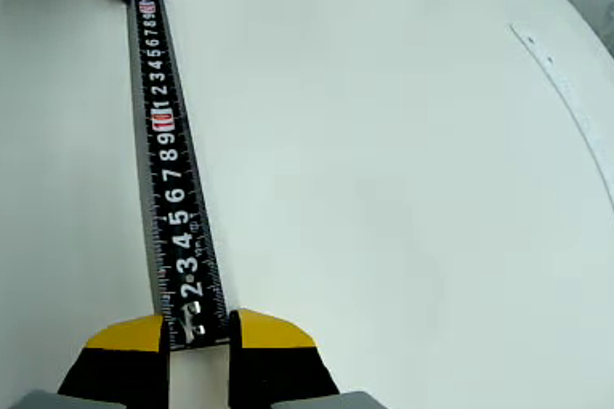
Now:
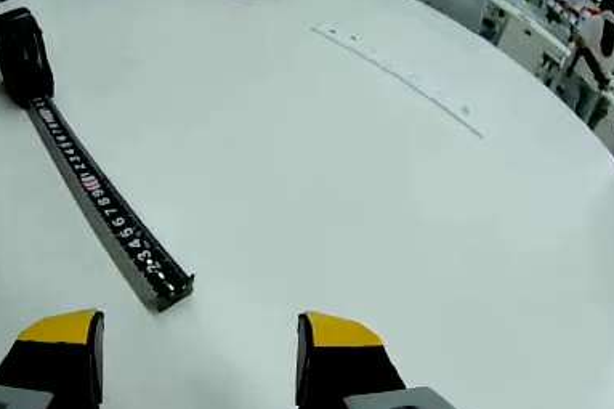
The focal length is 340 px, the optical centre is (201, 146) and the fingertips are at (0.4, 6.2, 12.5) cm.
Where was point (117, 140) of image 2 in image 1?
[222, 73]
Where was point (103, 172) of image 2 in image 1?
[185, 109]
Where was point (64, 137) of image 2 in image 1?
[158, 43]
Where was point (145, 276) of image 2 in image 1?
[171, 301]
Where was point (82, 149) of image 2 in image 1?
[173, 68]
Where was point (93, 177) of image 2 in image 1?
[171, 111]
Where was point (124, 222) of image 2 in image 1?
[182, 199]
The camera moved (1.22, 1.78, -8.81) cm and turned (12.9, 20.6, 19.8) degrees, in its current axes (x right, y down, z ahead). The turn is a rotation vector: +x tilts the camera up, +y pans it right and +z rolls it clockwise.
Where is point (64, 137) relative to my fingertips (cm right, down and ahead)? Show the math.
Same point in image 1: (158, 43)
Lens distortion: too large to triangulate
Depth ≈ 25.9 cm
Right of the camera ≈ -11.0 cm
Down from the camera ≈ -0.8 cm
Offset = (right, down, depth) − fingertips = (-11.0, -0.8, 25.9) − (0.4, 6.2, 12.5) = (-11.4, -7.0, 13.4) cm
Would the fingertips close on that exact spot? no
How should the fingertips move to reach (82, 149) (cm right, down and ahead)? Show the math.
Same point in image 1: (173, 68)
Lens distortion: too large to triangulate
Depth ≈ 25.0 cm
Right of the camera ≈ -9.1 cm
Down from the camera ≈ 0.3 cm
Offset = (right, down, depth) − fingertips = (-9.1, 0.3, 25.0) − (0.4, 6.2, 12.5) = (-9.5, -5.9, 12.5) cm
Would the fingertips close on that exact spot? no
